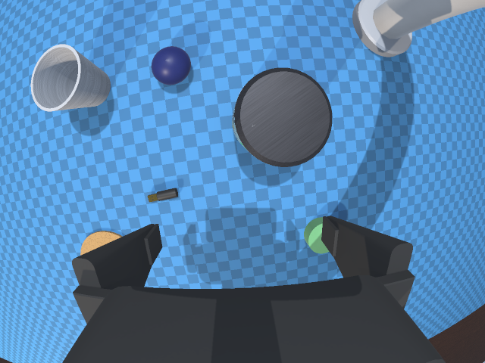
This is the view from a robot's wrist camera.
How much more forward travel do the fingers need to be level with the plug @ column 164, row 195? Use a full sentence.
The forward offset of the plug @ column 164, row 195 from the gripper's fingertips along the approach axis is 0.130m.
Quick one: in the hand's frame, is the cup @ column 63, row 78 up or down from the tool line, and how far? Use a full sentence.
In gripper coordinates, the vertical delta from the gripper's pointing axis to the cup @ column 63, row 78 is 0.130m up.
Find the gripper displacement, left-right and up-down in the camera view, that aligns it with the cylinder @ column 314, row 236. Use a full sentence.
To point right at the cylinder @ column 314, row 236, I need to shift 0.091m right and 0.065m down.
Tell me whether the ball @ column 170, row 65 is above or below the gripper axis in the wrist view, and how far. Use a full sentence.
In gripper coordinates, the vertical delta from the gripper's pointing axis to the ball @ column 170, row 65 is 0.126m up.
